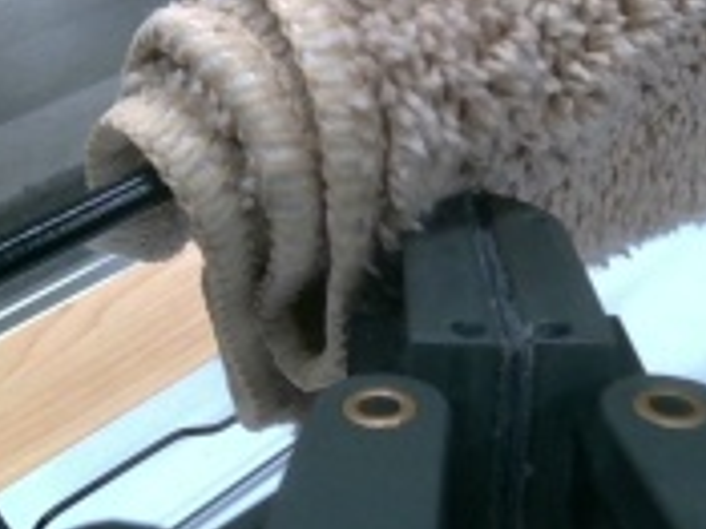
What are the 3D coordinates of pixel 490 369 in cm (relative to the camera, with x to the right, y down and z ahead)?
(1.2, 0.9, 7.6)

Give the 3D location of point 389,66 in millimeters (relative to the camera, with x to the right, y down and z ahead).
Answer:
(5, -26, 114)

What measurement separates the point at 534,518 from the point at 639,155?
7.6 cm

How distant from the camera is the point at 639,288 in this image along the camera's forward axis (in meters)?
0.42

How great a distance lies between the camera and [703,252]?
44.1cm

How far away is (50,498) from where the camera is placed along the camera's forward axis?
35.6 centimetres

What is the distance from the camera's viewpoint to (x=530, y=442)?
7.8 centimetres

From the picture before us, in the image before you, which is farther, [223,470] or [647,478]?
[223,470]

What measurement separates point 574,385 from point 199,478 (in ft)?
0.99

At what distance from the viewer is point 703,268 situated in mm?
433

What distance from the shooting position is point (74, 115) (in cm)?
155.8

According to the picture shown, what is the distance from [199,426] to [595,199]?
0.894ft

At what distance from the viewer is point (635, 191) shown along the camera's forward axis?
0.462ft

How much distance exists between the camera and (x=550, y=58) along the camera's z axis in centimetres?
12.2

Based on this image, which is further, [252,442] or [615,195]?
[252,442]

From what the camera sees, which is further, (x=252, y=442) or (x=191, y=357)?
(x=191, y=357)

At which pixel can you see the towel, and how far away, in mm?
(538, 38), 120 mm

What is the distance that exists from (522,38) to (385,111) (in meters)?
0.02
